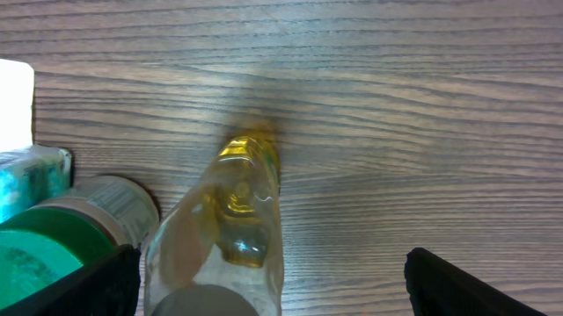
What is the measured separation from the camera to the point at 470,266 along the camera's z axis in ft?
0.760

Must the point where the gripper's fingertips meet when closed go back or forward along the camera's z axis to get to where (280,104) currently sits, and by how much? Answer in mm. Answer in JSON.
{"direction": "forward", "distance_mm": 102}

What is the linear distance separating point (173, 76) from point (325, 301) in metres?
0.210

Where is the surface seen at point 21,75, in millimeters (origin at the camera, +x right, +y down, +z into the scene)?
(-170, -54, 187)

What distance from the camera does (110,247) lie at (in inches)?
5.84

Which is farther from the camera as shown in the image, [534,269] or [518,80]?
[534,269]

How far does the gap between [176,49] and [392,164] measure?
171 millimetres

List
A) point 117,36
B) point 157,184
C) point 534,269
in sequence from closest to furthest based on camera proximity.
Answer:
1. point 117,36
2. point 157,184
3. point 534,269

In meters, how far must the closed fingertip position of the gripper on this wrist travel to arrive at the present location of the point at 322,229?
0.132

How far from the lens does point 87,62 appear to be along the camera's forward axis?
0.614 ft

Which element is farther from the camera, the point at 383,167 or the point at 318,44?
the point at 383,167

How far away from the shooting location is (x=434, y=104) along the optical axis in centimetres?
20.0

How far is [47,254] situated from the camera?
0.420 feet

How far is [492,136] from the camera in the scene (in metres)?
0.207

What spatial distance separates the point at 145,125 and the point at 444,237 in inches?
9.52

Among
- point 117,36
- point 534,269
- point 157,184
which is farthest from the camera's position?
point 534,269

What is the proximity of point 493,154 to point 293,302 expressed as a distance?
0.636 feet

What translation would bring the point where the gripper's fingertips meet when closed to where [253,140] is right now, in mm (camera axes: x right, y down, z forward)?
(-17, -46, 98)

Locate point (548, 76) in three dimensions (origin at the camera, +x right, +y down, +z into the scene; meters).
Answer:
(0.189, -0.056, 0.198)

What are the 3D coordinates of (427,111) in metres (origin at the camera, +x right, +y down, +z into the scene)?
(0.105, -0.033, 0.201)

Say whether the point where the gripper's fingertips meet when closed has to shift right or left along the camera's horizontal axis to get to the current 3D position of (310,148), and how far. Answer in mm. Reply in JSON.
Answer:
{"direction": "right", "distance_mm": 22}

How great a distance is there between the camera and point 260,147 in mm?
187

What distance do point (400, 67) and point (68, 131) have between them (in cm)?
23.4

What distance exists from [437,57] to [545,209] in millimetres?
152

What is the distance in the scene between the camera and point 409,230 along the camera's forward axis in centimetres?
22.2

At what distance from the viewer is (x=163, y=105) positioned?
0.195 metres

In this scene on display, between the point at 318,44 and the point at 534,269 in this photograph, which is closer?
the point at 318,44
